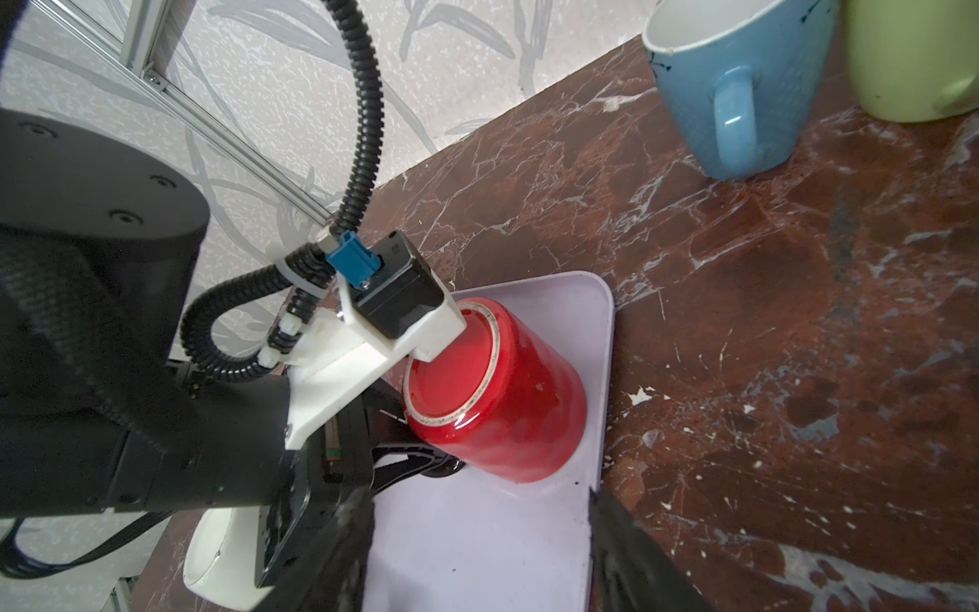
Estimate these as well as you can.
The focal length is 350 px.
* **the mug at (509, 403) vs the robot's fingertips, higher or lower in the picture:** Higher.
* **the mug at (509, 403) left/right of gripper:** Right.
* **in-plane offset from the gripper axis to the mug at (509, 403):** Right: 17 mm, then down: 23 mm.
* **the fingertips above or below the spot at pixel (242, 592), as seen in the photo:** Above.
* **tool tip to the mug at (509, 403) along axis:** 65 mm.
